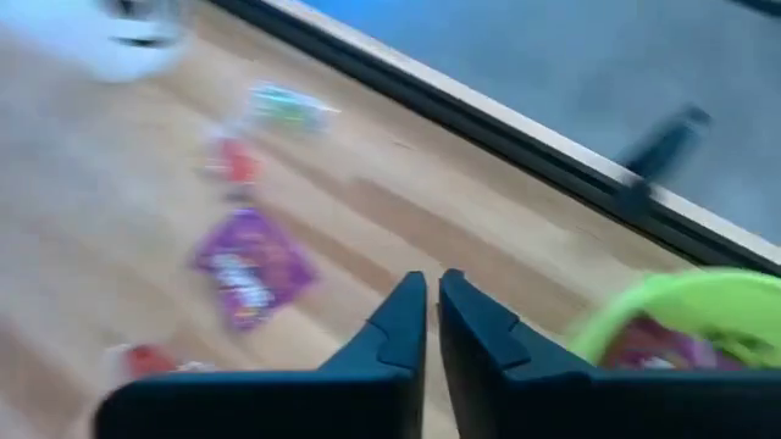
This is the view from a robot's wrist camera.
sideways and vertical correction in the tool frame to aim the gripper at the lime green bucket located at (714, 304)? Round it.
14cm right and 5cm down
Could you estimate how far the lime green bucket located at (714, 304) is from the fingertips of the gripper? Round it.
16cm
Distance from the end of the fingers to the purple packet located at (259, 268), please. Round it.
23cm
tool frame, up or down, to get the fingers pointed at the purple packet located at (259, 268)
down
